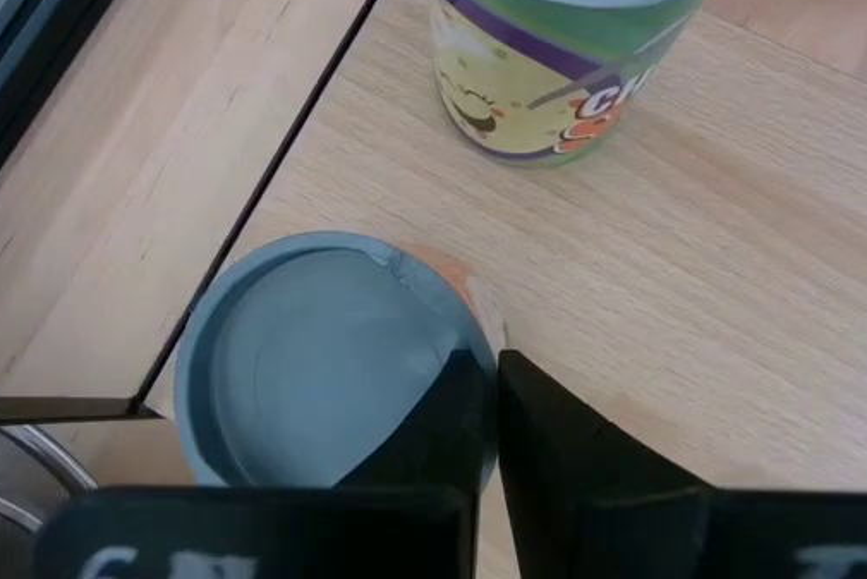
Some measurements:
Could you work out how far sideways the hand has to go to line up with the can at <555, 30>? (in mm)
12 mm to the right

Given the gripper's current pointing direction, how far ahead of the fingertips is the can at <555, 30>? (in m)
0.012 m

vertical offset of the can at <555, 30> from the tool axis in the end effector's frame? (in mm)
63 mm up

